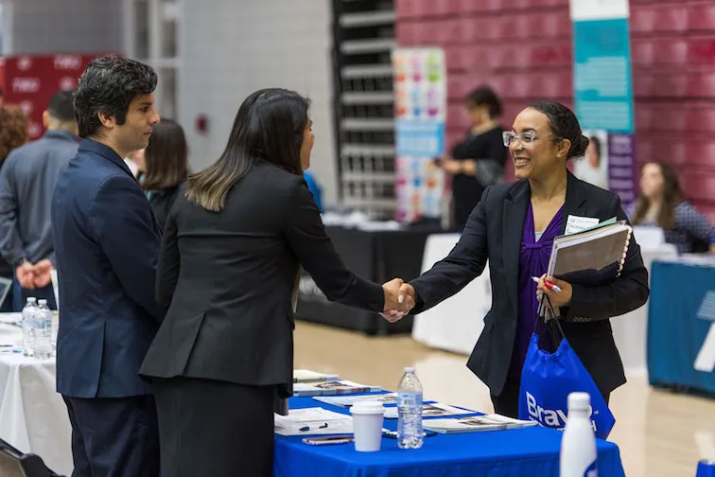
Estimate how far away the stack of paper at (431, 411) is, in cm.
524.7
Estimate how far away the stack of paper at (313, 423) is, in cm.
490.7
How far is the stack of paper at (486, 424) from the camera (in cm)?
493.2
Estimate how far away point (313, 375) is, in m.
6.005
